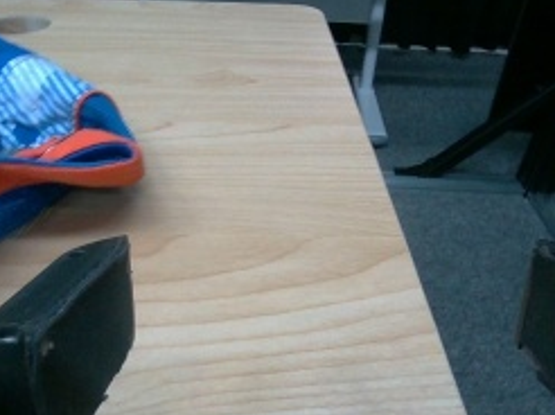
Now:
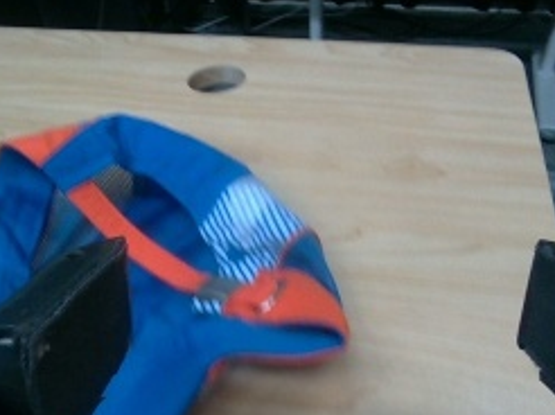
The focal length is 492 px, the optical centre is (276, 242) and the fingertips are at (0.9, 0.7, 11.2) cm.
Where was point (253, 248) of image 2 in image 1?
[42, 120]
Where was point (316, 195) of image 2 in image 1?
[125, 100]
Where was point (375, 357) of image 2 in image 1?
[185, 211]
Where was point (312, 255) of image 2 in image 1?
[106, 112]
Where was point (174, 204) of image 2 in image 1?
out of view
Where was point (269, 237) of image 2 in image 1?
[59, 102]
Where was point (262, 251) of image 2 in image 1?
[54, 124]
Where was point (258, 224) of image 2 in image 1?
[45, 90]
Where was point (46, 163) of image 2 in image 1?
out of view
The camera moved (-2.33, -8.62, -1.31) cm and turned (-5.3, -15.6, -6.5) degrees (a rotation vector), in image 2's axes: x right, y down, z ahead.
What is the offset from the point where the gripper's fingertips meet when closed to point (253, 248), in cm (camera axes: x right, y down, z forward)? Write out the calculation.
In image 1: (42, 120)
Lens distortion: small
With the camera's turn undone = (42, 120) rotated by (5.3, 15.6, 6.5) degrees = (203, 65)
Shift in y = 65 - 248 = -183 px
Pixels from centre = 65 - 242 = -177 px
Depth = (focal length × move down - pixels from centre × move ahead) / shift = (492 × (-8.62) - (-177) × (-1.31)) / (-183) = (-4241.04 - 231.87) / (-183) = -4472.91 / (-183) = 24.4 cm
Right of the camera = (x - centre x) × depth / focal length = (253 - 276) × 24.4 / 492 = -1.1 cm
Down from the camera = (y - centre y) × depth / focal length = (248 - 242) × 24.4 / 492 = 0.3 cm
Offset = (right, down, depth) - fingertips = (-1.1, 0.3, 24.4) - (0.9, 0.7, 11.2) = (-2.0, -0.4, 13.2) cm
Between the fingers? no
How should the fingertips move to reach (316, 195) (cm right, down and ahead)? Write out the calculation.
In image 1: (125, 100)
Lens distortion: small
With the camera's turn undone = (125, 100) rotated by (5.3, 15.6, 6.5) degrees = (280, 47)
Shift in y = 47 - 195 = -148 px
Pixels from centre = 47 - 242 = -195 px
Depth = (focal length × move down - pixels from centre × move ahead) / shift = (492 × (-8.62) - (-195) × (-1.31)) / (-148) = (-4241.04 - 255.45) / (-148) = -4496.49 / (-148) = 30.4 cm
Right of the camera = (x - centre x) × depth / focal length = (316 - 276) × 30.4 / 492 = 2.5 cm
Down from the camera = (y - centre y) × depth / focal length = (195 - 242) × 30.4 / 492 = -2.9 cm
Offset = (right, down, depth) - fingertips = (2.5, -2.9, 30.4) - (0.9, 0.7, 11.2) = (1.6, -3.6, 19.2) cm
Between the fingers? no
